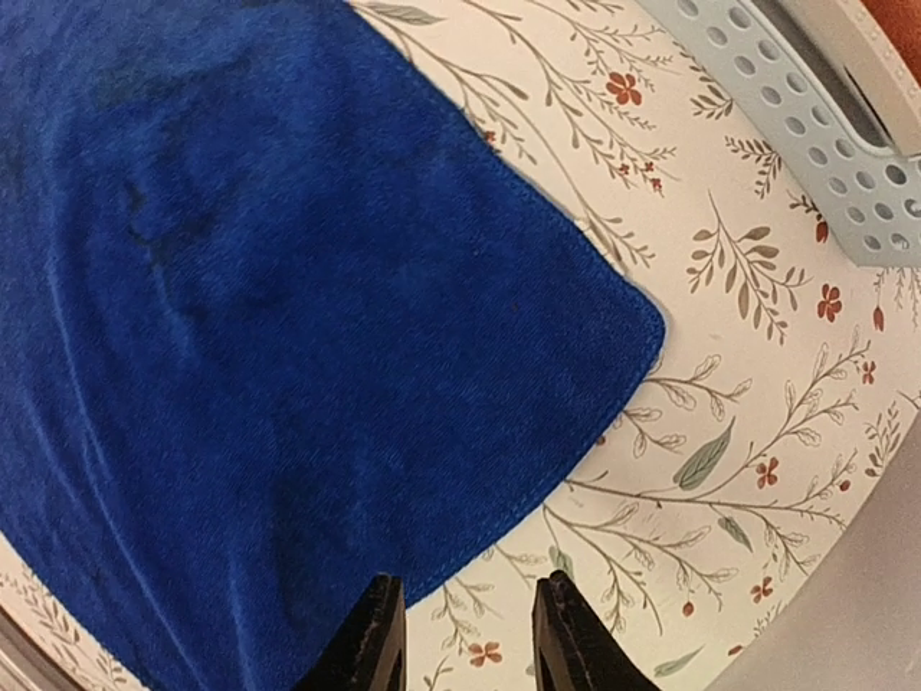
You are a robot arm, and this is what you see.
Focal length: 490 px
Given the gripper's current pointing direction, how far ahead of the fingertips is the blue towel seen at (311, 349)? (in millimeters) Just the number.
79
To line the tool tip up with the blue towel seen at (311, 349), do you move up or down in the image?
up
In which direction and by how much should the end effector translate sideways to align with the blue towel seen at (311, 349)? (in millimeters)
51 to the left
